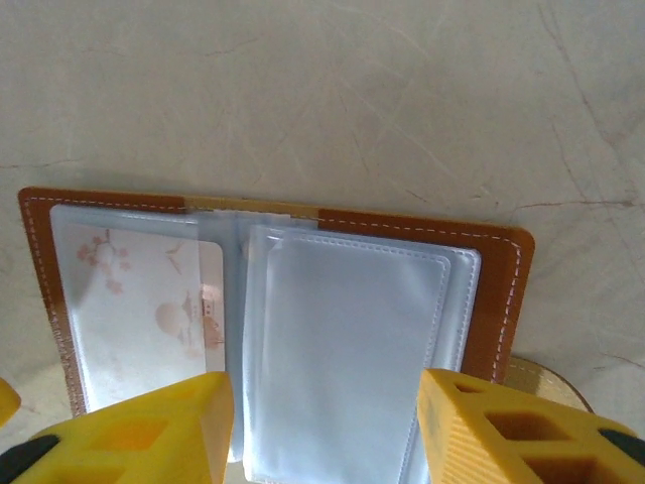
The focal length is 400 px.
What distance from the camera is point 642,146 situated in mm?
96

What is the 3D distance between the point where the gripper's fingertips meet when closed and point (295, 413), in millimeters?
45

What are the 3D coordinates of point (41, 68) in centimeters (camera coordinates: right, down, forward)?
(-8.7, -5.5, 12.3)

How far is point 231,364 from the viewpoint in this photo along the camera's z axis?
0.428 ft

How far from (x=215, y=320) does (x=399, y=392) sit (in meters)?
0.06

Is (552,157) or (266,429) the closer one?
(552,157)

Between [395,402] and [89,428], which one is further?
[395,402]

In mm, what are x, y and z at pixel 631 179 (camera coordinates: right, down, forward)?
(79, -16, 99)

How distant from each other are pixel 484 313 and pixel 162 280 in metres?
0.10

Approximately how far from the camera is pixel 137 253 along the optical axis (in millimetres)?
123

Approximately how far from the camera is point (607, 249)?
0.10 m

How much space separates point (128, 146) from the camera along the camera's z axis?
0.12 meters

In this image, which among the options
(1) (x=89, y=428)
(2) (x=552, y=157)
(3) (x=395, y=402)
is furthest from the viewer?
(3) (x=395, y=402)

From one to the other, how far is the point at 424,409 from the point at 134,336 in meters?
0.10

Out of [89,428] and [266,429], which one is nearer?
[89,428]

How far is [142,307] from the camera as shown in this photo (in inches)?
5.10

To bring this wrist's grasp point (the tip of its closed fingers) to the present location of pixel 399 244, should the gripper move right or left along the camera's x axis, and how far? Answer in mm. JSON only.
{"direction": "right", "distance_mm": 21}

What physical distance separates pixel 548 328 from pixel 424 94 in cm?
7.6

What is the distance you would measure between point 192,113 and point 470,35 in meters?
0.08

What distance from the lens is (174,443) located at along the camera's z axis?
0.202 ft

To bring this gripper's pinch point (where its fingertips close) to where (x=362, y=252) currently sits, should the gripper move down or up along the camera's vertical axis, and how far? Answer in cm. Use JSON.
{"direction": "up", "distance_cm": 3.3}

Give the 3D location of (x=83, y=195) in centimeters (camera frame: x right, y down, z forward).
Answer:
(-7.5, -1.5, 12.6)

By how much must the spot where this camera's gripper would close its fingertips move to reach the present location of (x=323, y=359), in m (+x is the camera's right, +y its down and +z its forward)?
(0.000, 0.001, 0.030)

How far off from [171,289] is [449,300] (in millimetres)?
84

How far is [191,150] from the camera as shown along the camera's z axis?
0.398ft

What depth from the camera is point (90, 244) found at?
125 mm

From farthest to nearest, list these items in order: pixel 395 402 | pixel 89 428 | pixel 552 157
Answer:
pixel 395 402 → pixel 552 157 → pixel 89 428
